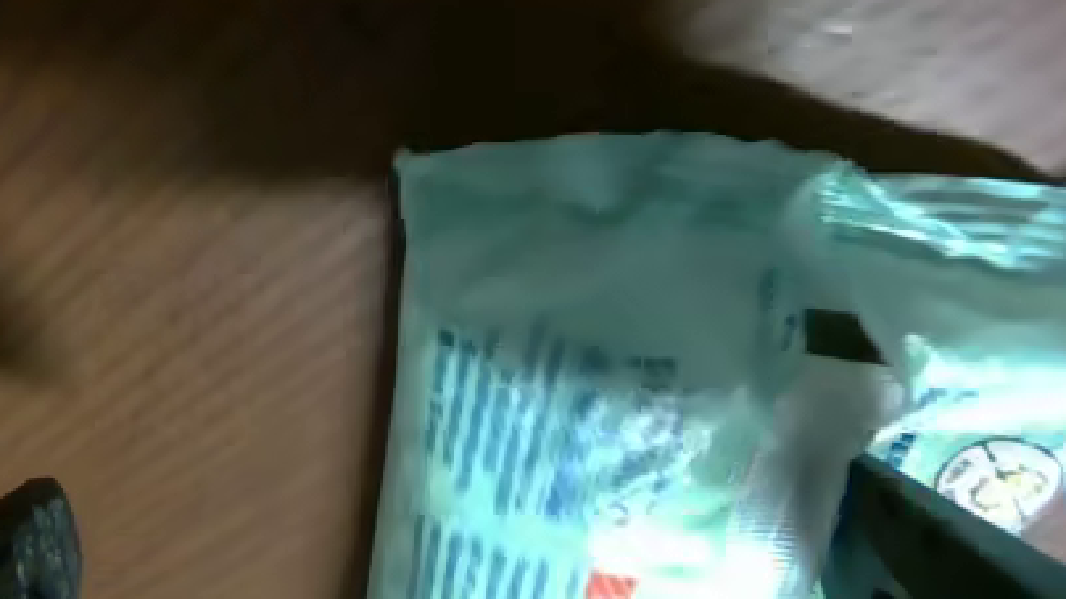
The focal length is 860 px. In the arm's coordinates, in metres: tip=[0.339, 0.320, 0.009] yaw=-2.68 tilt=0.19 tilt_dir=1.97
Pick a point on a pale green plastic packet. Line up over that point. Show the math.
Pale green plastic packet: at (645, 412)
Going straight down, the gripper lands at: (421, 503)
Error right in the picture ≈ 0.021 m
Error up in the picture ≈ 0.021 m
Picture right, in the arm's axes = (cos(yaw), sin(yaw)) = (cos(-2.68), sin(-2.68)) = (-0.895, -0.445)
Picture up, in the arm's axes = (-sin(yaw), cos(yaw)) = (0.445, -0.895)
Move = error right × picture right + error up × picture up = 0.021 × (-0.895, -0.445) + 0.021 × (0.445, -0.895) = (-0.009, -0.028) m
New position = tip + move = (0.339, 0.320) + (-0.009, -0.028) = (0.330, 0.292) m
Length of the move = √((-0.009)² + (-0.028)²) = 0.029 m
Lined up before moving (within 0.02 m)? 0.029 ≥ 0.02, so no
